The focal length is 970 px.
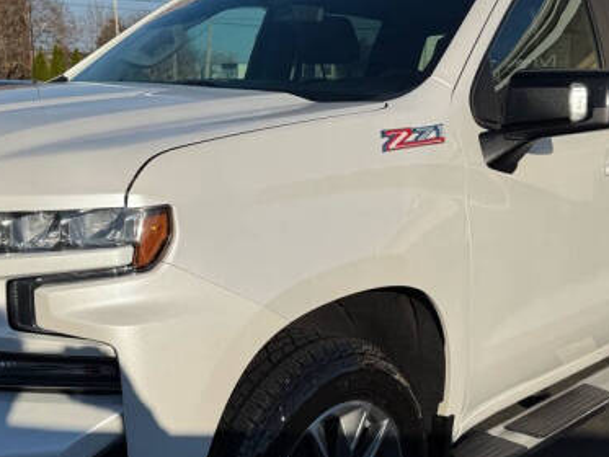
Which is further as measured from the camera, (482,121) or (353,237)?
(482,121)

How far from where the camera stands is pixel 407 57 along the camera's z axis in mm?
3142

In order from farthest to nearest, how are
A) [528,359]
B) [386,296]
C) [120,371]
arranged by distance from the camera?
[528,359], [386,296], [120,371]

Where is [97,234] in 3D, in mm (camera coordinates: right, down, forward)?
(-422, 12, 1958)

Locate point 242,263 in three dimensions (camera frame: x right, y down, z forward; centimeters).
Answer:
(-14, 8, 212)

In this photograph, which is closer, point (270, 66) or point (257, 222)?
point (257, 222)

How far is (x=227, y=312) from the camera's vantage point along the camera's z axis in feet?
6.77

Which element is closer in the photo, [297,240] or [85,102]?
[297,240]

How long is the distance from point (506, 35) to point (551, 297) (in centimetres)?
89

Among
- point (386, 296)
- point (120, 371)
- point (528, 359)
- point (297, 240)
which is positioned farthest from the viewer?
point (528, 359)

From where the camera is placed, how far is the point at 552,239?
3.22 metres

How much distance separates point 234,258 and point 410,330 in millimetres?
825

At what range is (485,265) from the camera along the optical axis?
291 centimetres

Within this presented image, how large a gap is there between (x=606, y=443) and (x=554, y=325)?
141cm

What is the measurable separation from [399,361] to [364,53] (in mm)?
1084

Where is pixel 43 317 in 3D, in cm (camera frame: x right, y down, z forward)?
(-52, 18, 191)

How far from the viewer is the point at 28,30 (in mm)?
48458

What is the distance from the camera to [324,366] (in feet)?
7.65

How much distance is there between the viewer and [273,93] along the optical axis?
2.96m

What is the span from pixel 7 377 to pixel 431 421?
4.61ft

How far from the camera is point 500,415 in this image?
357 centimetres

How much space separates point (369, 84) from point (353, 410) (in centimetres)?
108

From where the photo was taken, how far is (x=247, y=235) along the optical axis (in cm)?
214
